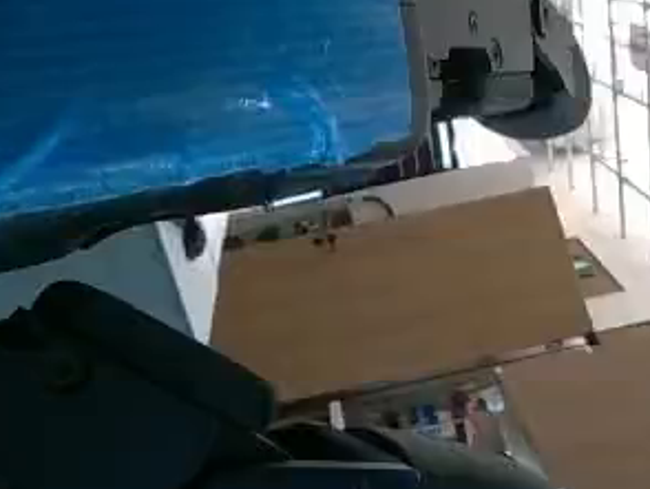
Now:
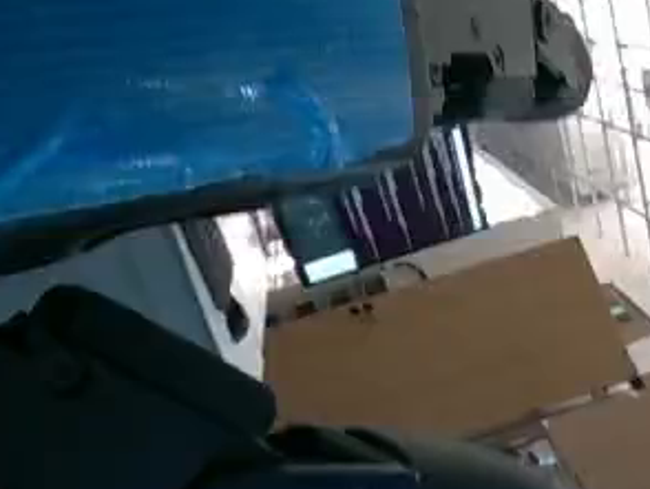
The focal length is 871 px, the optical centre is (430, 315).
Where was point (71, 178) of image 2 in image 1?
on the gripper
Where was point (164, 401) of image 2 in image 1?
on the gripper
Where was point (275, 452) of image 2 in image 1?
on the gripper
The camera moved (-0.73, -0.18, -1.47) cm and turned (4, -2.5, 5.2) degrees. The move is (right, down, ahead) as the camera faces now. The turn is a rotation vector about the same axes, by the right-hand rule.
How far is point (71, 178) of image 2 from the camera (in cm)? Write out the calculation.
Match in image 1: it moves with the camera, so can't triangulate
Estimated depth ≈ 5.8 cm
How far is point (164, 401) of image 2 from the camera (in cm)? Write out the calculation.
Match in image 1: it moves with the camera, so can't triangulate
Estimated depth ≈ 8.1 cm
